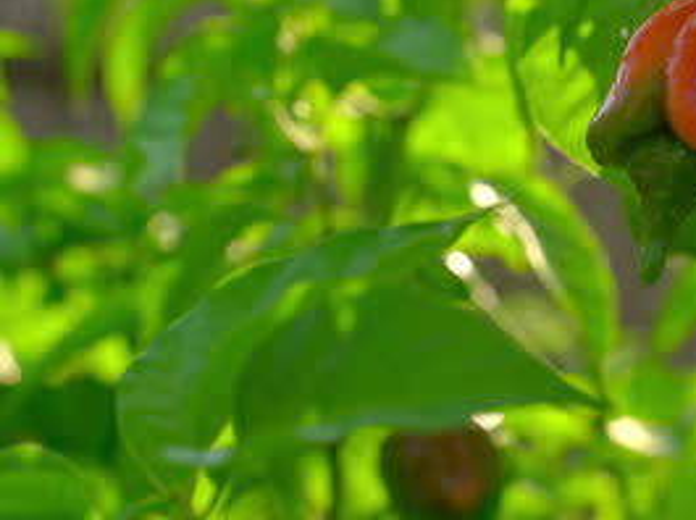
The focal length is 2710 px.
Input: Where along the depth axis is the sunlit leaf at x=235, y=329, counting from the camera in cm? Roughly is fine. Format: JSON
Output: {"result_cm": 57}
